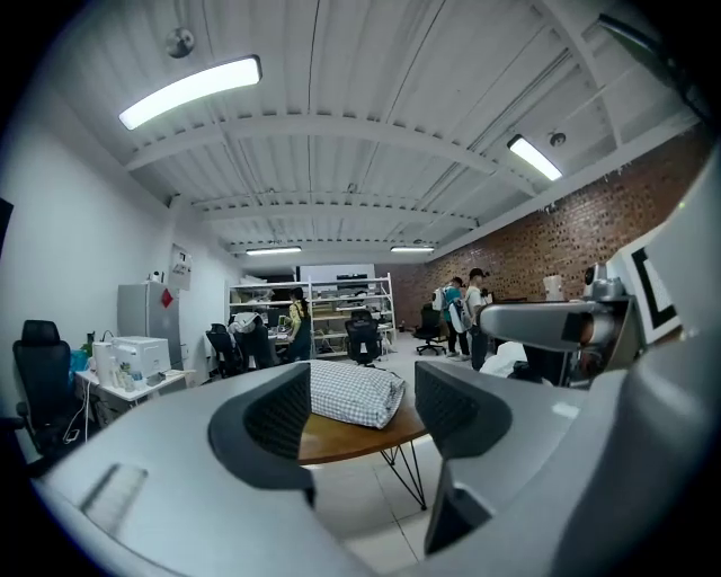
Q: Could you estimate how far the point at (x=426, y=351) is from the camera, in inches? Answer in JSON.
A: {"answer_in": 124.9}
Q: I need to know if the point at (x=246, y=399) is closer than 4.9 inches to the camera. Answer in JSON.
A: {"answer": true}
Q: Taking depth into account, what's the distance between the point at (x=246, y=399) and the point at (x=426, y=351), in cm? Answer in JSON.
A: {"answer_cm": 360.9}
